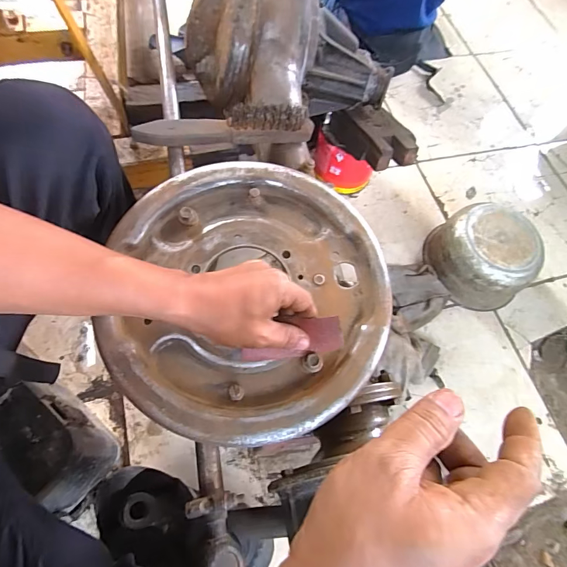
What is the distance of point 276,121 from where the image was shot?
0.486 m

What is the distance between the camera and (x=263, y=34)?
0.533 metres

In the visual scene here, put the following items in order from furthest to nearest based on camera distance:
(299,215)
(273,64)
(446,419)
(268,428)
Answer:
(273,64) > (299,215) > (268,428) > (446,419)

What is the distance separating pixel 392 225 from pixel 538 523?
0.630 metres

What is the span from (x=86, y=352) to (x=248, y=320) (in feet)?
1.737

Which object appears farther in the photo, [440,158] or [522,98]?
[522,98]

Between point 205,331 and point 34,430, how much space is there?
0.306m

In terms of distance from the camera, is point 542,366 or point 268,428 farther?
point 542,366

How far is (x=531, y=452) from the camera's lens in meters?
0.186

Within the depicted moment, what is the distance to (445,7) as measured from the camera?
1.187 meters

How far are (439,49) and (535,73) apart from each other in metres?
0.297

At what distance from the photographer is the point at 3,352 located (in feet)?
1.141

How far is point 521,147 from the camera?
3.329ft

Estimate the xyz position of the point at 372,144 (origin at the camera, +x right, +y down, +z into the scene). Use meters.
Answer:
(0.168, -0.263, 0.699)

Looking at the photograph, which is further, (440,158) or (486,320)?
(440,158)

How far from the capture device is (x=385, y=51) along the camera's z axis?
0.990 m

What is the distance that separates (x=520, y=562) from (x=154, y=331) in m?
0.711

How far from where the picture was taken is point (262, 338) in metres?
0.317

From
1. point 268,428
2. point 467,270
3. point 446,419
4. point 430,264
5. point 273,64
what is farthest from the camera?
point 430,264

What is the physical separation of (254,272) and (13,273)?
17.5 centimetres

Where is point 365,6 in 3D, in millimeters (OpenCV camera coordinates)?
(205, -691, 919)

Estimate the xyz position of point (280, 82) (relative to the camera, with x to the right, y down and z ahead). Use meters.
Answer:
(-0.005, -0.299, 0.549)

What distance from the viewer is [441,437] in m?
0.183
